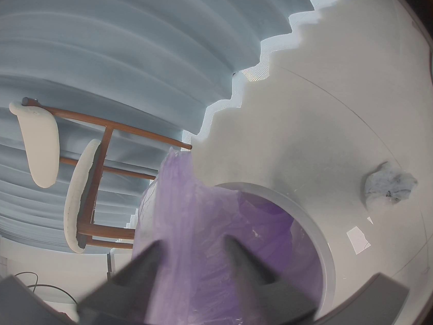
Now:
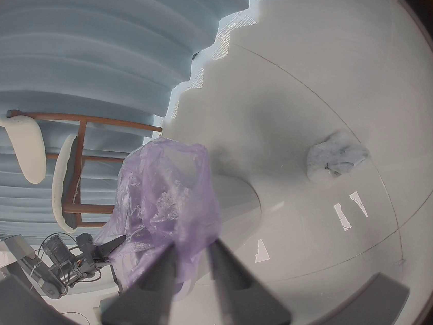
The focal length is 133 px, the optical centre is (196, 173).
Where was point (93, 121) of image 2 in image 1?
[120, 128]
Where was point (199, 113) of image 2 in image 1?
[242, 133]
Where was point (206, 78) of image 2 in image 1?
[248, 97]
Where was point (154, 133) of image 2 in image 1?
[181, 150]
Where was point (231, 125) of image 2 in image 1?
[282, 148]
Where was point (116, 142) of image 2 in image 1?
[139, 156]
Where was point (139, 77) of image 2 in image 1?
[176, 88]
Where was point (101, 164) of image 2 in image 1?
[119, 177]
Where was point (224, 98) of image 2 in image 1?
[272, 120]
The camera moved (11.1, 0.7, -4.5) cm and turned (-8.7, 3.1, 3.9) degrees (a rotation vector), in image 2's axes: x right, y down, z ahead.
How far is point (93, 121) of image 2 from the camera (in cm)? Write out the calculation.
Same point in image 1: (120, 128)
Lens distortion: too large to triangulate
Estimated depth ≈ 45.2 cm
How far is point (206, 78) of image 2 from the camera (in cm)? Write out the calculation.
Same point in image 1: (248, 97)
Lens distortion: too large to triangulate
Estimated depth ≈ 43.5 cm
